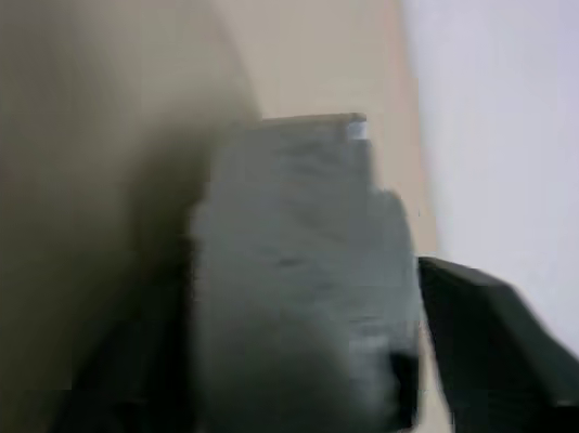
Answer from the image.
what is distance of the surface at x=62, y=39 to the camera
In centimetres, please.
Around 7.9 centimetres
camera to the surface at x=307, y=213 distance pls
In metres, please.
Around 0.077 metres
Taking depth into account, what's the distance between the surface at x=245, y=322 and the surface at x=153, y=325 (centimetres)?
Around 1.6 centimetres
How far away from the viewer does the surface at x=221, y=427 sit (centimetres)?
Around 6.6 centimetres
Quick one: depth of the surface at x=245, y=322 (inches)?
Around 2.6 inches
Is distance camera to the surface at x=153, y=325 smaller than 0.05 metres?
No
